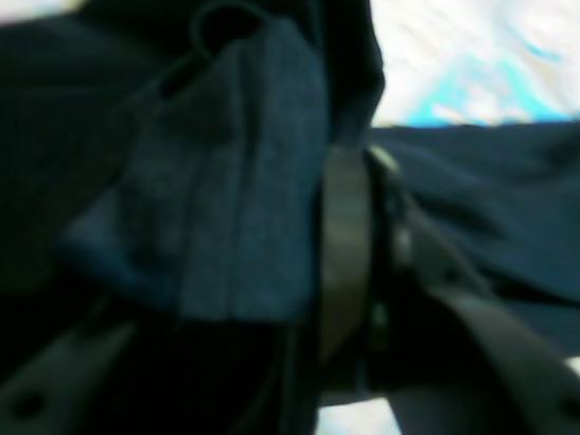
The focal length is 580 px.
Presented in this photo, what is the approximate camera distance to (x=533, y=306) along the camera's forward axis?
0.780ft

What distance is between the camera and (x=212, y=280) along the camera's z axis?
0.089 metres

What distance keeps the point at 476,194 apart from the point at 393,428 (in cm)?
10.2

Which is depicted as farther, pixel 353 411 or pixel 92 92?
pixel 353 411

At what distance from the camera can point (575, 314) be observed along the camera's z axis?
0.242 m

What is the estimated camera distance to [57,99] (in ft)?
0.617

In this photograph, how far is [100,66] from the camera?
193 millimetres

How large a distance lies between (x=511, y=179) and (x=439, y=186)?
0.038m

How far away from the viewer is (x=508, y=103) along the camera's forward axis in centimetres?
26.0

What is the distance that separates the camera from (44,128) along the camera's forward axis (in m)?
0.186

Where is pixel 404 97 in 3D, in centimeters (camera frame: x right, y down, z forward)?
(5.0, -5.2, 24.7)

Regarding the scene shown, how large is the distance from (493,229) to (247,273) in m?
0.165

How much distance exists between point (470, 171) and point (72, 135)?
153 millimetres

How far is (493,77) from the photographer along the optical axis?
0.258m

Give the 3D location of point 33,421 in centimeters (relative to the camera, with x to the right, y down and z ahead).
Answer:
(-2.9, 2.3, 6.5)

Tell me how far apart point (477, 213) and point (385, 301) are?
14.5 centimetres

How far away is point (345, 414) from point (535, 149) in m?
0.142

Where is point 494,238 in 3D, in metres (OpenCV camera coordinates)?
(0.083, 0.008, 0.231)

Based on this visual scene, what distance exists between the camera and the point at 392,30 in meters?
0.245
